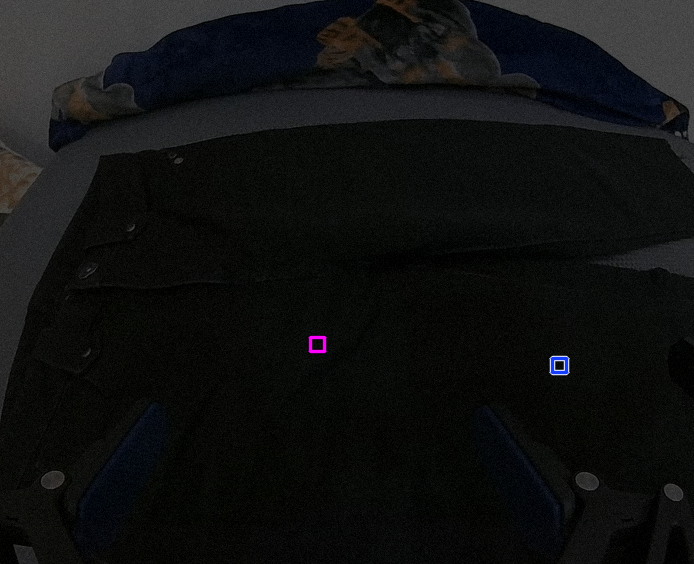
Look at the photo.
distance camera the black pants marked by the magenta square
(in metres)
About 0.194 metres
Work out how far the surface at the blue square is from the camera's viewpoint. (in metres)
About 0.185 metres
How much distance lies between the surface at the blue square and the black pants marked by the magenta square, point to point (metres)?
About 0.142 metres
